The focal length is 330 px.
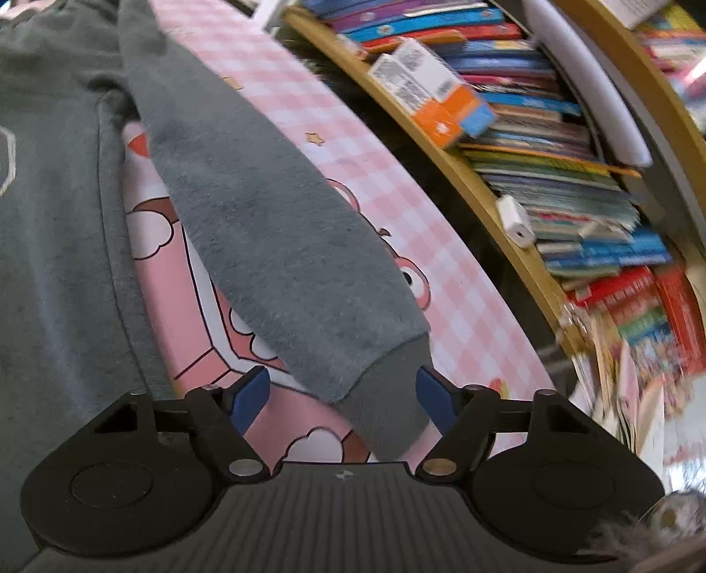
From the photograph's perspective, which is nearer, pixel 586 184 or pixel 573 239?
pixel 586 184

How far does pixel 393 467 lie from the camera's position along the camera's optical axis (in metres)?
0.06

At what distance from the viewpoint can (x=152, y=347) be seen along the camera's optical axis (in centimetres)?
13.6

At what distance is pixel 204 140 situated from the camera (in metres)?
0.19

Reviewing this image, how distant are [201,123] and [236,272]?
4.63 inches

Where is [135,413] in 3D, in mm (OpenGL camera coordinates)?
(-55, -31, -71)

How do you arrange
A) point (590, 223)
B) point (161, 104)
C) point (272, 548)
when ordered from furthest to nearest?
point (590, 223) → point (161, 104) → point (272, 548)

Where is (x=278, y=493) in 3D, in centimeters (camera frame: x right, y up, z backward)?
(-1.1, -3.5, -4.9)

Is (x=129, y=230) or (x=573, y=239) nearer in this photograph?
(x=129, y=230)

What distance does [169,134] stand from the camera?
0.590 ft

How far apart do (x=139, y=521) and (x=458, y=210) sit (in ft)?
1.41

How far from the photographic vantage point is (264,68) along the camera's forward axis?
31.0 centimetres

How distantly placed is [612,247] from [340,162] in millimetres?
365

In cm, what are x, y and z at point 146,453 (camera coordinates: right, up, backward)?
(-4.1, -3.3, -5.4)

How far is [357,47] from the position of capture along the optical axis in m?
0.37

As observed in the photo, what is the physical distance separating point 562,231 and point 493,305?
15.8cm

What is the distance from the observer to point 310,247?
20.2cm

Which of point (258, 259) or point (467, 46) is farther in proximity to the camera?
point (467, 46)

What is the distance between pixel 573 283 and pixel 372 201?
323 mm

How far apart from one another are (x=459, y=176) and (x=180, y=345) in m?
0.34

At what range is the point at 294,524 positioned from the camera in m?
0.04

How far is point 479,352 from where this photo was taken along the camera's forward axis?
0.940 feet

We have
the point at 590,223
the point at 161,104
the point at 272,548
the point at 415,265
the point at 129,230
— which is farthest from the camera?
the point at 590,223
